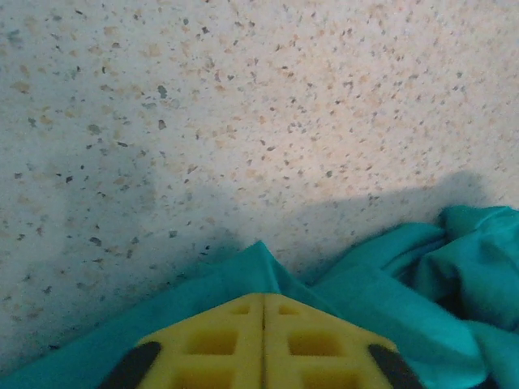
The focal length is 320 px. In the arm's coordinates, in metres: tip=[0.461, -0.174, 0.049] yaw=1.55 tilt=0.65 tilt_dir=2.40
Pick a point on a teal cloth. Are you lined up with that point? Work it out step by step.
Teal cloth: at (258, 261)
Going straight down, the gripper lands at: (223, 280)
Offset right in the image ≈ 0.004 m
Offset up in the image ≈ 0.012 m
Image right, in the arm's axes = (cos(yaw), sin(yaw)) = (cos(1.55), sin(1.55)) = (0.021, 1.000)
Image up, in the arm's axes = (-sin(yaw), cos(yaw)) = (-1.000, 0.021)
Move = offset right × image right + offset up × image up = 0.004 × (0.021, 1.000) + 0.012 × (-1.000, 0.021) = (-0.012, 0.004) m
Target = tip + move = (0.461, -0.174) + (-0.012, 0.004) = (0.449, -0.170) m
Length of the move = √((-0.012)² + 0.004²) = 0.013 m
Lined up (within 0.02 m)? 0.013 < 0.02, so yes
